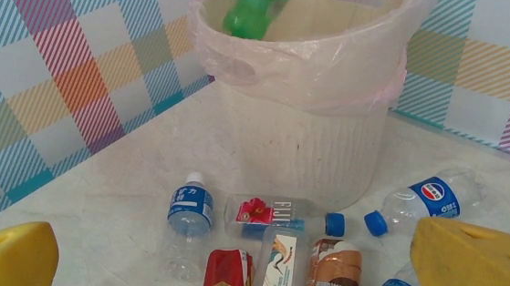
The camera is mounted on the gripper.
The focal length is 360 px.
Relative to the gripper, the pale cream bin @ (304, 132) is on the right.
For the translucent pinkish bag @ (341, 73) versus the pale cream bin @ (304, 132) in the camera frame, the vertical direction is up.
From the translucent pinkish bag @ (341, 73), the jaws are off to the left as seen in the photo.
